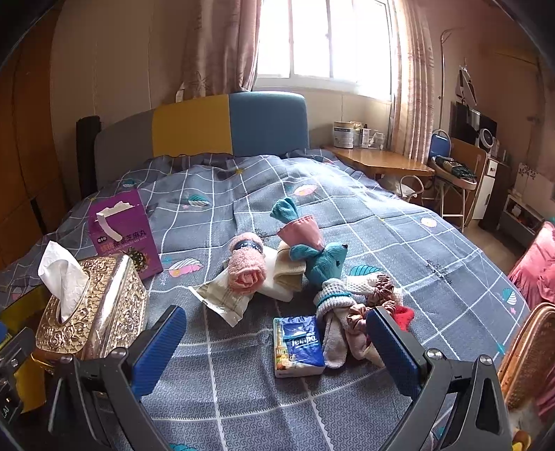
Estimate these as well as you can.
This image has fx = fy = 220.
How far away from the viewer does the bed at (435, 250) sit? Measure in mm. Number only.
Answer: 387
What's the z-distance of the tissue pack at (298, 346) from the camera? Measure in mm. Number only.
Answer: 207
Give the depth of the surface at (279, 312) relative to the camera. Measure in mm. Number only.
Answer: 280
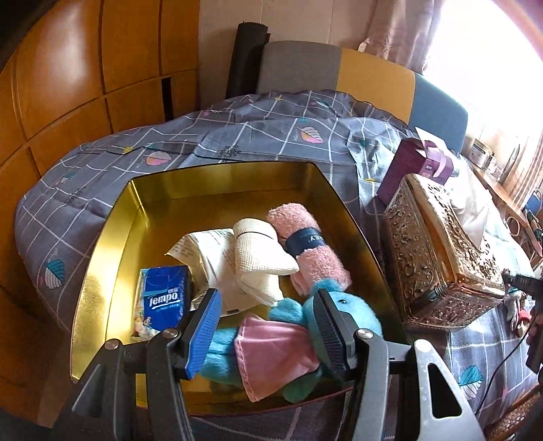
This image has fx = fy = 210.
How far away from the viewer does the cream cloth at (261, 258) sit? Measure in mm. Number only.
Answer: 155
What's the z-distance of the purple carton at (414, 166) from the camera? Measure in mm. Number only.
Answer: 237
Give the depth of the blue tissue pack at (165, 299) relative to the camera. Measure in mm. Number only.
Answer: 158
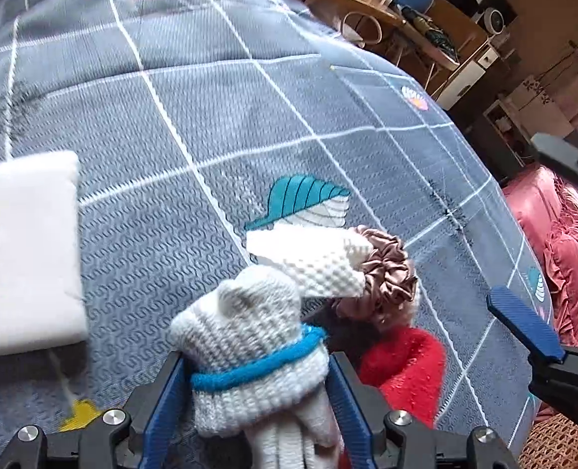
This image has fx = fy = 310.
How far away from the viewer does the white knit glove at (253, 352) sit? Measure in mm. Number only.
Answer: 95
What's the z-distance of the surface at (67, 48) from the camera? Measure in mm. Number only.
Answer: 174
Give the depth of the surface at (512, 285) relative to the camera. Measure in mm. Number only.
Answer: 281
